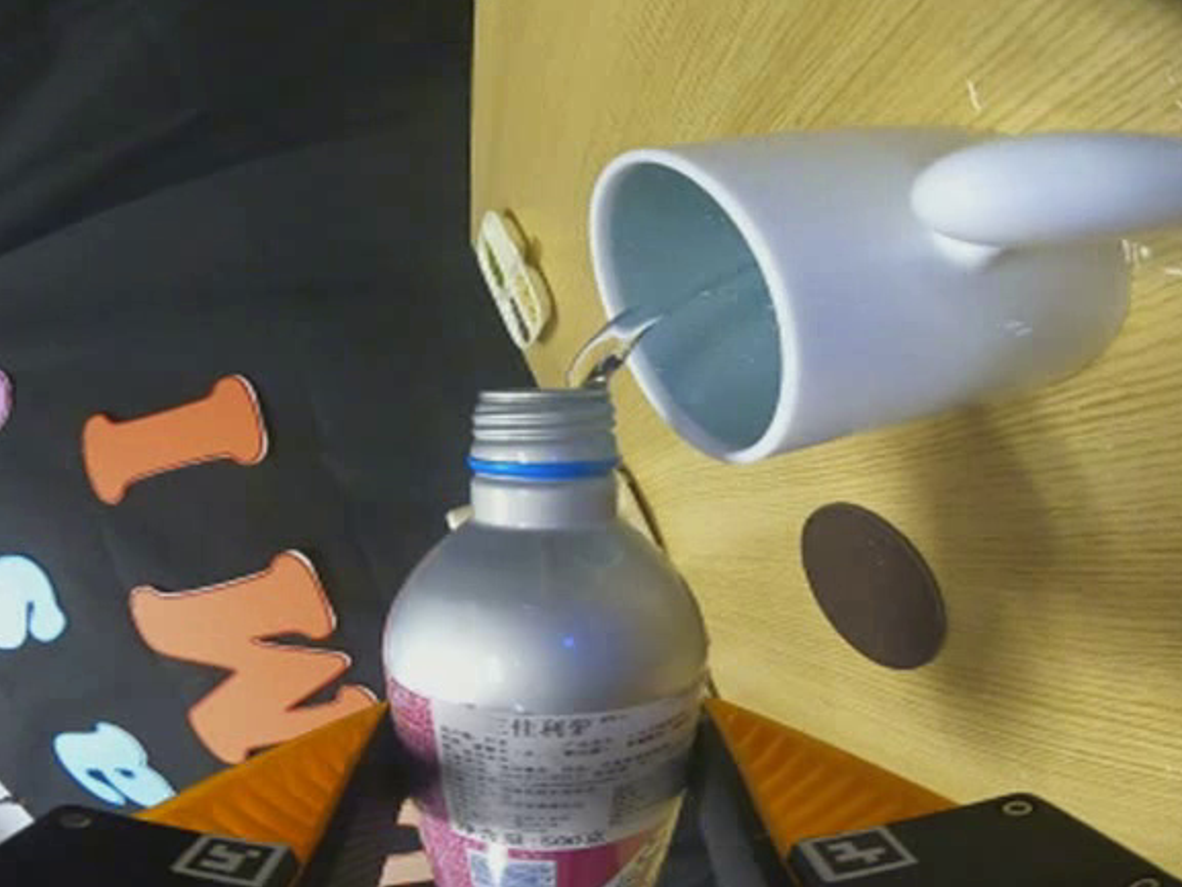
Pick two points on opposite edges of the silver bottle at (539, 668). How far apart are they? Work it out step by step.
Physical span ≈ 5.9 cm
Edges: (386, 678), (707, 658)
Apparent span = sqrt((707 - 386)^2 + (678 - 658)^2) = 322 px
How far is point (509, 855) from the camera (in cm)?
11.2
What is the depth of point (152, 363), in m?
0.95
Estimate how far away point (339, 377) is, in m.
1.00
